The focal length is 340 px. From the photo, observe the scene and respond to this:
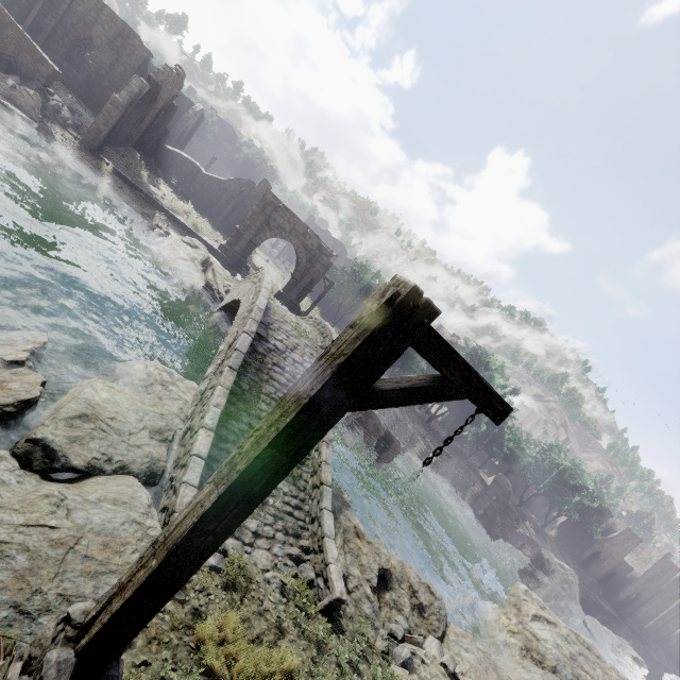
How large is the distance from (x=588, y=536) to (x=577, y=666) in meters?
55.5

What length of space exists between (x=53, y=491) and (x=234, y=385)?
532cm

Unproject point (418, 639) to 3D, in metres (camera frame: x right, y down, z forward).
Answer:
(1.98, 7.57, 8.61)

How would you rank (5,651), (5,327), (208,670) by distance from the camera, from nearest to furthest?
(5,651), (208,670), (5,327)

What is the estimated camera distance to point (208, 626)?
479 centimetres

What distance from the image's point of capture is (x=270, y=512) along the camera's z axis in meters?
8.37

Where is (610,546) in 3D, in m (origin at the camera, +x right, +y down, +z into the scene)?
(43.32, 33.11, 54.47)

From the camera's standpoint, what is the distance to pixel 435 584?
1686 cm

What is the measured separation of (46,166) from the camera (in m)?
17.3

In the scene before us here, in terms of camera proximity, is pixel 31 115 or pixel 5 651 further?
pixel 31 115

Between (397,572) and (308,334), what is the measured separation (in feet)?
29.9

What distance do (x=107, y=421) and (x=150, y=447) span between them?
3.40 feet

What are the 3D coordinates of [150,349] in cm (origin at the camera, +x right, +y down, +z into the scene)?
(-745, 35, 1336)

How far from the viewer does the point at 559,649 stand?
13.7 meters

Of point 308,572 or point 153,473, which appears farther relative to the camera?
point 308,572

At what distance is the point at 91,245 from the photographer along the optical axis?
1666 cm

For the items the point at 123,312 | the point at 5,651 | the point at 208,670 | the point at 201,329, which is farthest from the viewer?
the point at 201,329

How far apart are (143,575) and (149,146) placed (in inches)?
1501

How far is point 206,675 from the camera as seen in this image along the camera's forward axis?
4.43 metres

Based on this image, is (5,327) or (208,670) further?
(5,327)

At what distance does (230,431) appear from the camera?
9062mm

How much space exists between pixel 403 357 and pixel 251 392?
27.3 meters

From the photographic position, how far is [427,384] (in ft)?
7.90
